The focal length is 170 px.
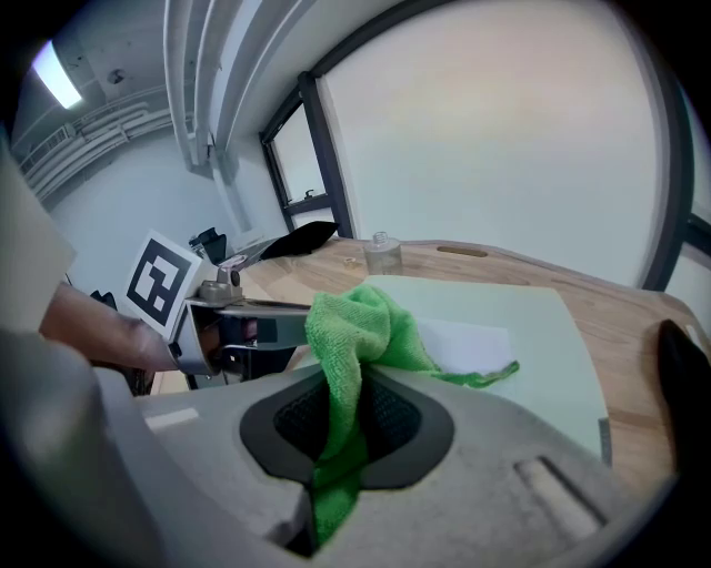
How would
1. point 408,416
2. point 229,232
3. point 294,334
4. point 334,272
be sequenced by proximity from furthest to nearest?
point 229,232, point 334,272, point 294,334, point 408,416

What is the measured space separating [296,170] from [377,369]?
5.412ft

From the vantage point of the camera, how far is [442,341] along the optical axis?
12.0 centimetres

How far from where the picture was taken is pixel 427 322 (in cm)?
14.0

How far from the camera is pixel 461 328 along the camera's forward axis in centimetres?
12.4

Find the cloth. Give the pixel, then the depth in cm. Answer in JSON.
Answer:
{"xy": [358, 330], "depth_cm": 9.0}

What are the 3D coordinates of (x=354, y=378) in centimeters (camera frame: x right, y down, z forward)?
(0.1, 4.9, 7.8)

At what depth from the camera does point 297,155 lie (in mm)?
1162

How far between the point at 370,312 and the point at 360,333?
1.5 centimetres

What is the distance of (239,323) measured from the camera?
0.12m

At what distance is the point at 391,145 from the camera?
676 millimetres

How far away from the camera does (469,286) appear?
0.543 feet

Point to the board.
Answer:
(522, 355)

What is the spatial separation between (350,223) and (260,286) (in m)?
0.86

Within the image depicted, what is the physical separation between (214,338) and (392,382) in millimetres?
139

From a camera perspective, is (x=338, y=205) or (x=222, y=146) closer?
(x=338, y=205)

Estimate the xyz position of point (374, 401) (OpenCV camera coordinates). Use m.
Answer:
(0.012, 0.063, 0.076)

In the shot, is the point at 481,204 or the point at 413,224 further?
the point at 413,224

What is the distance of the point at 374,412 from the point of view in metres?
0.08
